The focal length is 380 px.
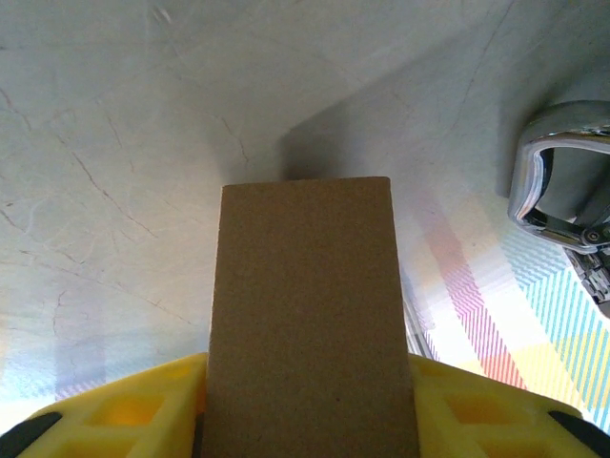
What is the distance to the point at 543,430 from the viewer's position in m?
0.058

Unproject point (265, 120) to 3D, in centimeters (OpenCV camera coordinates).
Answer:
(-0.7, -2.4, 8.1)

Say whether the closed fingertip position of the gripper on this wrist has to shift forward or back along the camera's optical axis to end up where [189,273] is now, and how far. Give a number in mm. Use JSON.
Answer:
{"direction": "forward", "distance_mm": 56}

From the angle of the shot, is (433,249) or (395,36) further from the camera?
(433,249)

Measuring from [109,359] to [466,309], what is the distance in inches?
21.36

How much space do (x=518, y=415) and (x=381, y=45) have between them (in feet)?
0.229

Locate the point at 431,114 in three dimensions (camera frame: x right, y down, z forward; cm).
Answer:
(3.4, -2.9, 9.5)

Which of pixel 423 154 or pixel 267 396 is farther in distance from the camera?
pixel 423 154

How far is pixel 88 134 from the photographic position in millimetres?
71

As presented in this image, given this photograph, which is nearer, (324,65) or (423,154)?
(324,65)

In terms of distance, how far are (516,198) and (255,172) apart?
0.113 m

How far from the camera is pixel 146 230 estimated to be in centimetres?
11.0

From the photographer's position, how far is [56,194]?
0.084m

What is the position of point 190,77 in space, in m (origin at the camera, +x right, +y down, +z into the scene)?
(-0.019, -0.027, 0.066)

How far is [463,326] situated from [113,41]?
74.2 centimetres

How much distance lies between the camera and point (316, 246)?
80 millimetres

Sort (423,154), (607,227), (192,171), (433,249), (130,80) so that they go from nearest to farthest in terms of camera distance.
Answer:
(130,80) < (192,171) < (423,154) < (607,227) < (433,249)

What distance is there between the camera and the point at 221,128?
0.079 meters

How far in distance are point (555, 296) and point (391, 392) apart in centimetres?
53.1

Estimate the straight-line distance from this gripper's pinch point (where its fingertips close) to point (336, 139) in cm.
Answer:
5.9

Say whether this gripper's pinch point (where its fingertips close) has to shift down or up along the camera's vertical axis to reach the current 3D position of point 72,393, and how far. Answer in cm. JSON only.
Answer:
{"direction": "down", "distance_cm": 11.2}

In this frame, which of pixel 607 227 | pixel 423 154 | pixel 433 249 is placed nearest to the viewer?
pixel 423 154

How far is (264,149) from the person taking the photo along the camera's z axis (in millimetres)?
90

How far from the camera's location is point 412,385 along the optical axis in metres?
0.072

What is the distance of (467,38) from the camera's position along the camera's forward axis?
2.94 inches

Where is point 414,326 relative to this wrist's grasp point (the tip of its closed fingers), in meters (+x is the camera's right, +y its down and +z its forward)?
(0.193, 0.128, 0.538)

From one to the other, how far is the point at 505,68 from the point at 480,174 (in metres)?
0.056
